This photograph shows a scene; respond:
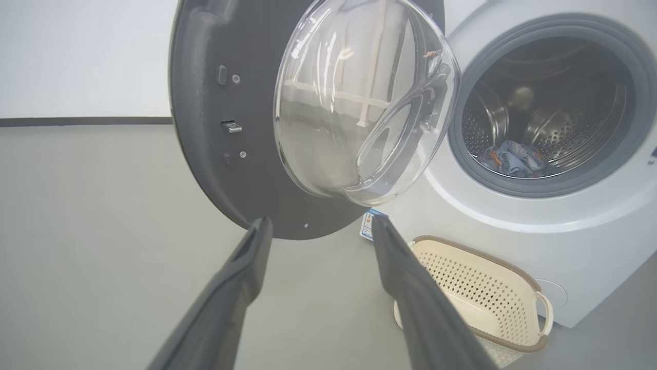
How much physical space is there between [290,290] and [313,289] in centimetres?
5.3

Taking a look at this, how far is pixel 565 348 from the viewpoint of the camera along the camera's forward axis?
476 millimetres

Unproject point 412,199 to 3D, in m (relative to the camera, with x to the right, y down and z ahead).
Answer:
(0.222, 0.053, 0.657)

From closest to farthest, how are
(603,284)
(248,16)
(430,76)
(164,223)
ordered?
(248,16), (430,76), (603,284), (164,223)

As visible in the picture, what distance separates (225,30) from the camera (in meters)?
0.21

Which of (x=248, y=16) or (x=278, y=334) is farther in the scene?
(x=278, y=334)

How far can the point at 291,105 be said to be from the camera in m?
0.27

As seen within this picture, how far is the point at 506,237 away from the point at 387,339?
1.139 ft

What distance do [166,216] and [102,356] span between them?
1.342 ft

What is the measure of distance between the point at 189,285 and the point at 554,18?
2.874ft

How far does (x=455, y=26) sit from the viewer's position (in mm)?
446

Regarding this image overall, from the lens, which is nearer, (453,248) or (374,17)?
(374,17)

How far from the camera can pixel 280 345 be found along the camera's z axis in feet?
1.56

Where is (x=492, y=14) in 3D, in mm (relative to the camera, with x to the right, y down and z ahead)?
(285, -286, 416)

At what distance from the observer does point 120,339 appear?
45.7cm

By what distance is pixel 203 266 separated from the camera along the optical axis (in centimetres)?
62.1

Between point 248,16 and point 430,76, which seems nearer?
point 248,16

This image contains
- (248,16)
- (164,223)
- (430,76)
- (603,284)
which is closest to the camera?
(248,16)

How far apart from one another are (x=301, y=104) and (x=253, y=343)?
0.47 metres

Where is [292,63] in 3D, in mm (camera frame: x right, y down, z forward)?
(-36, -116, 248)

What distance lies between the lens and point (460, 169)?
55.4 centimetres

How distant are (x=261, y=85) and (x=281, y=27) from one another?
2.19 inches

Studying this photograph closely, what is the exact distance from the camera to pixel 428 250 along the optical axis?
0.62 meters
